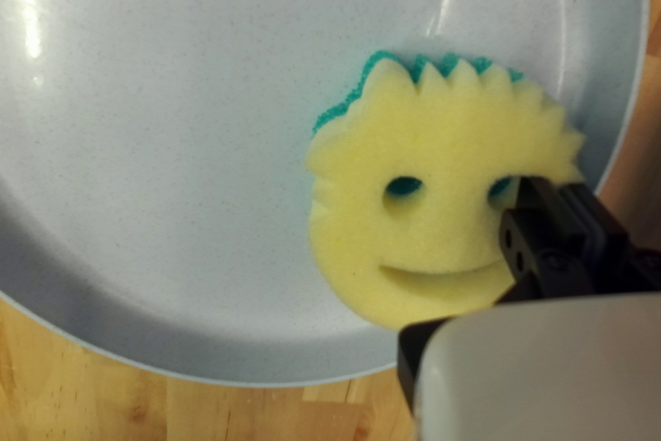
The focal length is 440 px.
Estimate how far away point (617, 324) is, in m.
0.07
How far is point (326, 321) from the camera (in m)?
0.21
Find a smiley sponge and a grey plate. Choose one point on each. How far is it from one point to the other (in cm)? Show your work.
Smiley sponge: pixel (449, 127), depth ≈ 13.7 cm
Grey plate: pixel (152, 93), depth ≈ 15.6 cm
Gap across the image ≈ 10.3 cm
Depth gap = 15.6 - 13.7 = 1.9 cm
Straight-line distance = √(gap across the image² + depth gap²) = √(10.3² + 1.9²) = 10.5 cm
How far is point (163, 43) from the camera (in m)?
0.15
